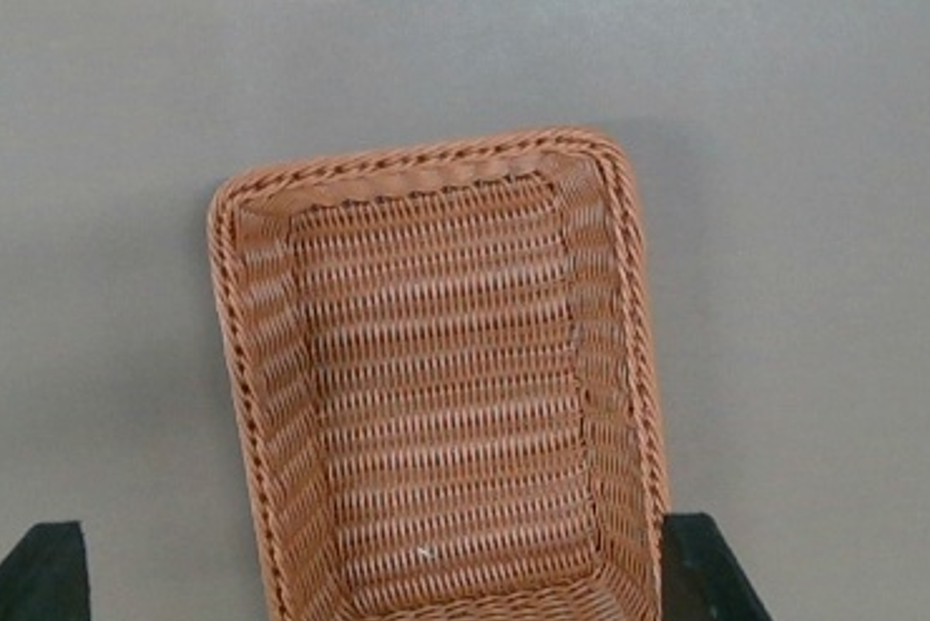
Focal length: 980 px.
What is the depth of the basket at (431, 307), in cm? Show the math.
Actual size ≈ 23.9 cm
Edges: (244, 451), (655, 396)
Size in pixels = sqrt((655 - 244)^2 + (451 - 396)^2) = 415 px
Depth = focal length * actual size / size in pixels = 980 * 23.9 / 415 = 56.4 cm
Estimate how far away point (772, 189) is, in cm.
60.3
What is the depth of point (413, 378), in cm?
61.2
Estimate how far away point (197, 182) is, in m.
0.606
